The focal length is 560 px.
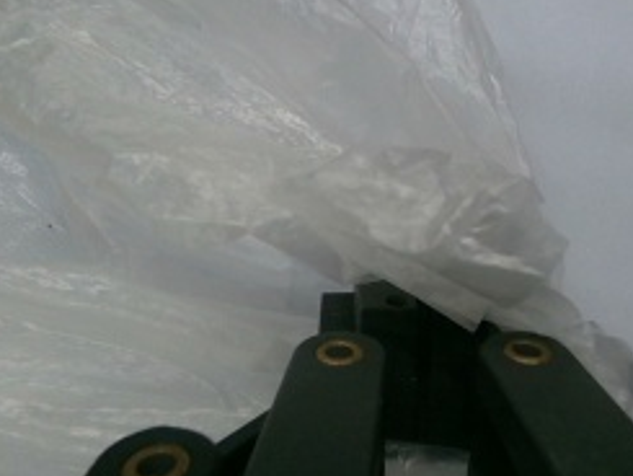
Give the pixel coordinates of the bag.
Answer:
(143, 172)

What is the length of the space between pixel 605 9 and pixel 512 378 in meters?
0.121

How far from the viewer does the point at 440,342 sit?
0.081 m

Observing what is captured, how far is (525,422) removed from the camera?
0.060m

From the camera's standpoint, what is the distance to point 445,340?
8.1 centimetres

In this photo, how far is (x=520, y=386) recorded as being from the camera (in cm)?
6.6

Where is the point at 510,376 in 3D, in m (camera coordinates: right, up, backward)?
(0.024, -0.017, -0.068)

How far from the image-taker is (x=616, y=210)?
13.1 cm

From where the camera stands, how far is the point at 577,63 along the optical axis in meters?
0.139

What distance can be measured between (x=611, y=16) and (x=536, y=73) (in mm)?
27

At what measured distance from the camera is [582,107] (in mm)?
136

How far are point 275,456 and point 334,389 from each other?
1.3 centimetres

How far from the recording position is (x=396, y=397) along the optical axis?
0.261ft

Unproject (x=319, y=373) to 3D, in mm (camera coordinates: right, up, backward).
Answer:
(0, -17, -70)
